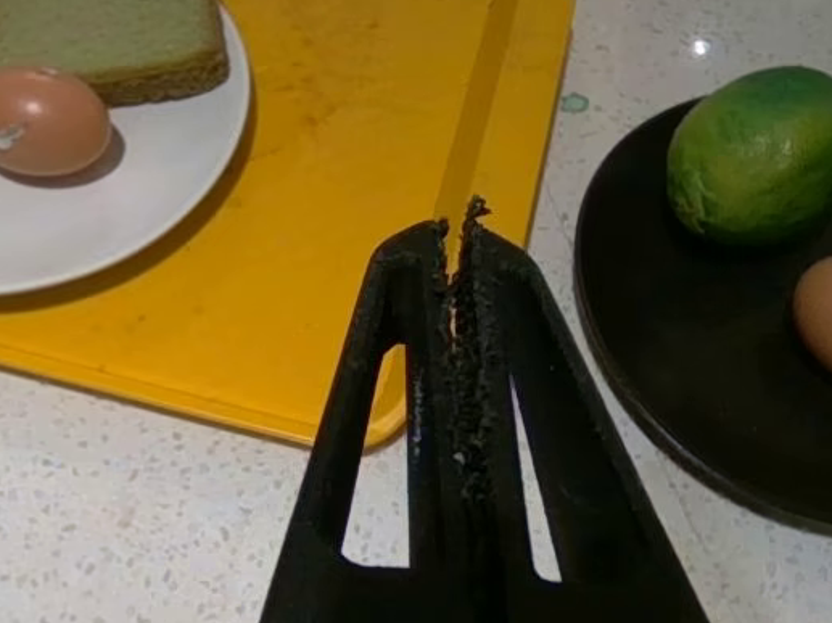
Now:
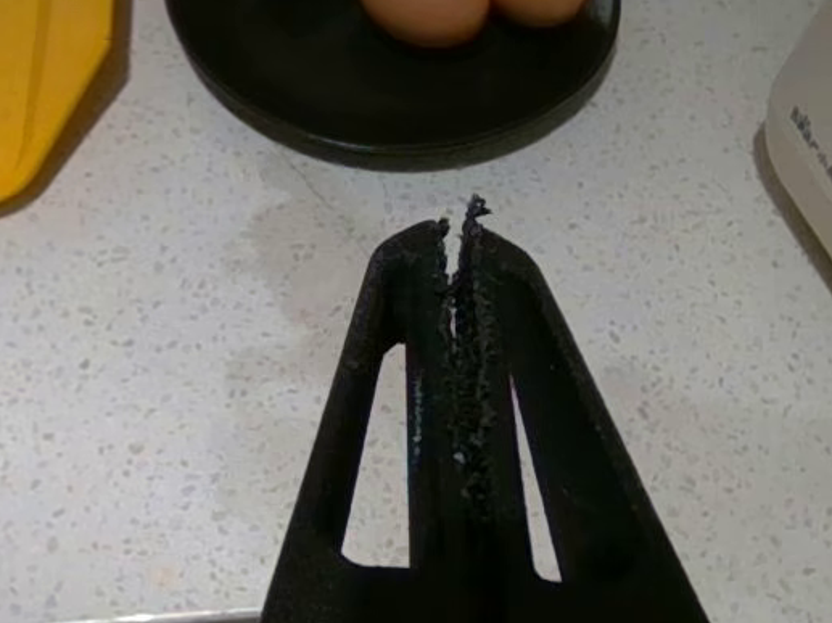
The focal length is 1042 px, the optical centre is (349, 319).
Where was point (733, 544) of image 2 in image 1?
out of view
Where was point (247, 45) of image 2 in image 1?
[650, 324]
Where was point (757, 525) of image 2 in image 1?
out of view
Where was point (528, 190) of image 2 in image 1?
out of view
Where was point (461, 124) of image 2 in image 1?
out of view
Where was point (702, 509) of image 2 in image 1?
out of view
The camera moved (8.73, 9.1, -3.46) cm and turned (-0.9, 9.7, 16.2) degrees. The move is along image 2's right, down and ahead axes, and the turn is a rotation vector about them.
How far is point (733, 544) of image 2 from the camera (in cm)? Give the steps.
In image 1: out of view, so can't triangulate
Estimated depth ≈ 35.9 cm
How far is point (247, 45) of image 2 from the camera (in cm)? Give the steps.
In image 1: (650, 324)
Lens distortion: small
Corrected for the turn = (650, 324) rotated by (0.9, -9.7, -16.2) degrees = (456, 251)
Parallax in x = 456 - 247 = 209 px
Pixels from centre = 456 - 349 = 107 px
Depth = (focal length · move right - pixels from centre · move ahead) / parallax = (1042 · 8.73 - 107 · (-3.46)) / 209 = (9096.66 - (-370.22)) / 209 = 9466.88 / 209 = 45.3 cm
